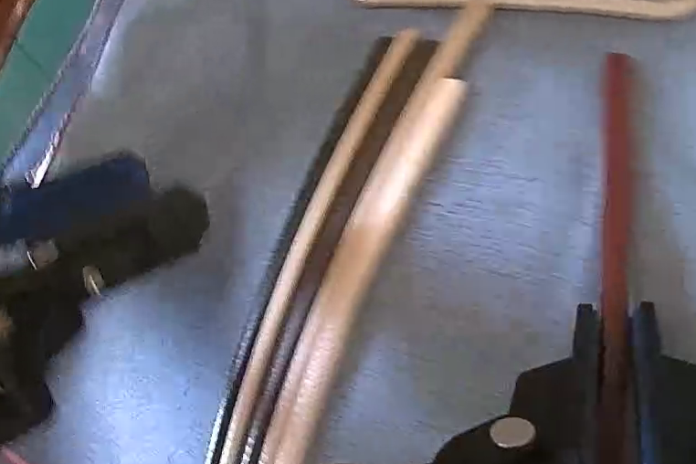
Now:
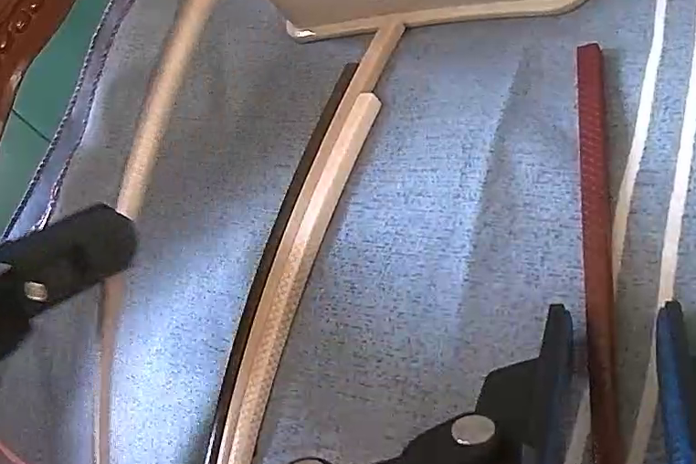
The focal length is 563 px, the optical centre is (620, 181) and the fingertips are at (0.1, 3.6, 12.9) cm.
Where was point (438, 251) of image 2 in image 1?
[542, 274]
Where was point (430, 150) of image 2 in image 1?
[531, 155]
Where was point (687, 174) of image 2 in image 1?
out of view
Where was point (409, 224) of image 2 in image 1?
[505, 238]
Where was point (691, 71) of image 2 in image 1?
out of view
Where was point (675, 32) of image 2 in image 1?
out of view
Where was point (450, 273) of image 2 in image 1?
[556, 299]
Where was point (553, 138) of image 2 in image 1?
[673, 161]
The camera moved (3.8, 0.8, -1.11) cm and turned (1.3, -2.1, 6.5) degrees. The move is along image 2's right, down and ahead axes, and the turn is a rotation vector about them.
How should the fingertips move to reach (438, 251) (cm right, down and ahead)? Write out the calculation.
Same point in image 1: (542, 274)
Lens distortion: small
With the camera's turn undone = (542, 274) rotated by (-1.3, 2.1, -6.5) degrees = (574, 294)
Shift in x = 574 - 438 = 136 px
Pixels from centre = 574 - 620 = -46 px
Depth = (focal length × move right - pixels from centre × move ahead) / shift = (563 × 3.8 - (-46) × (-1.11)) / 136 = (2139.4 - 51.06) / 136 = 2088.34 / 136 = 15.4 cm
Right of the camera ≈ -5.2 cm
Down from the camera ≈ 2.0 cm
From the fingertips = (right, down, depth) - fingertips = (-5.2, 2.0, 15.4) - (0.1, 3.6, 12.9) = (-5.3, -1.6, 2.5) cm
Between the fingers? no
